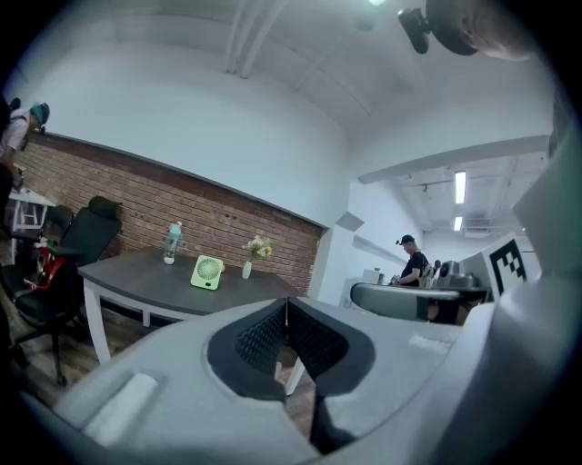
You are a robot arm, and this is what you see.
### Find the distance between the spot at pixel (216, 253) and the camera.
around 115 centimetres

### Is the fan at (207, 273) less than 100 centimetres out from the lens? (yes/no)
yes

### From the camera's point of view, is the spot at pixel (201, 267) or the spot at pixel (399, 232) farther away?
the spot at pixel (399, 232)

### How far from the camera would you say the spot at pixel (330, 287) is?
around 158 centimetres

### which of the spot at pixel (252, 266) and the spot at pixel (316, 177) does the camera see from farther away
the spot at pixel (316, 177)

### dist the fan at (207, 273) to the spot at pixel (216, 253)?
around 58 centimetres

